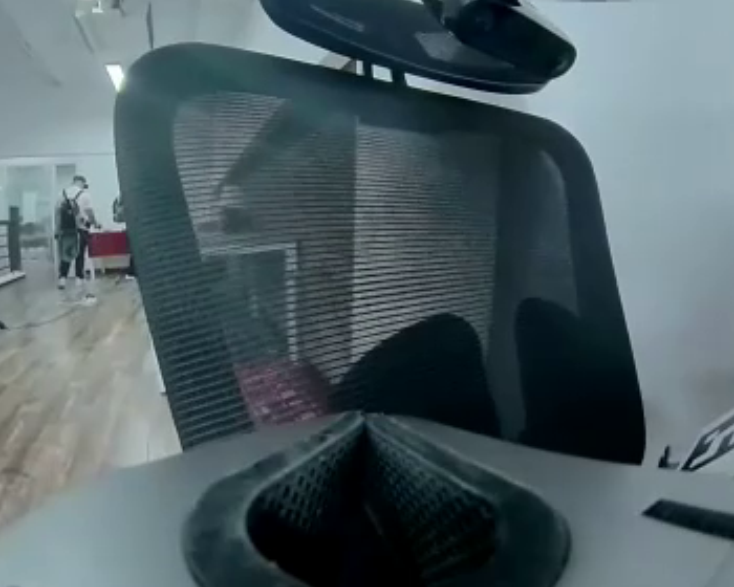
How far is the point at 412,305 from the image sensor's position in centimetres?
20.9

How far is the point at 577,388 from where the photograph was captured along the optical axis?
263 mm

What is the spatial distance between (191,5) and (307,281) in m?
3.70

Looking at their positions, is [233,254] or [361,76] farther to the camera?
[361,76]

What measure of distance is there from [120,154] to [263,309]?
12.7 centimetres

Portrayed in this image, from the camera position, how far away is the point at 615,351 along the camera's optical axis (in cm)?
29.7

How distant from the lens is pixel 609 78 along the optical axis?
36.7 centimetres

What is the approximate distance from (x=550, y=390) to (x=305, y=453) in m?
0.24

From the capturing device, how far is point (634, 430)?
289 millimetres

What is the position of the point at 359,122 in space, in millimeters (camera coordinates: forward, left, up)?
(225, 6, 133)

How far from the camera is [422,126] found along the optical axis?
0.822 feet

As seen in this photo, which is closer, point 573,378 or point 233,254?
point 233,254

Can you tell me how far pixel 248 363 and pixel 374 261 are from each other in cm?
10.0

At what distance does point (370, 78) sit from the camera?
0.789 ft

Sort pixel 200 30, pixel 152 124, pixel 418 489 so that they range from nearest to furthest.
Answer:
pixel 418 489, pixel 152 124, pixel 200 30

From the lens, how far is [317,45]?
8.02 inches

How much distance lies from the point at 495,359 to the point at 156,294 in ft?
0.75

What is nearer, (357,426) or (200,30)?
(357,426)

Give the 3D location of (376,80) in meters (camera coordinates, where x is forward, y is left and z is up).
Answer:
(0.243, -0.009, 0.188)

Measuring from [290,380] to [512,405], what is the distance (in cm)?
17.1

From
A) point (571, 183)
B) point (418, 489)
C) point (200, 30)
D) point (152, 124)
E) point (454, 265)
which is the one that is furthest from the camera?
point (200, 30)

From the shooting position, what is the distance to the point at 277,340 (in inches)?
6.62

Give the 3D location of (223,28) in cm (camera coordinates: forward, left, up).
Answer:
(244.2, 149.1, 270.8)
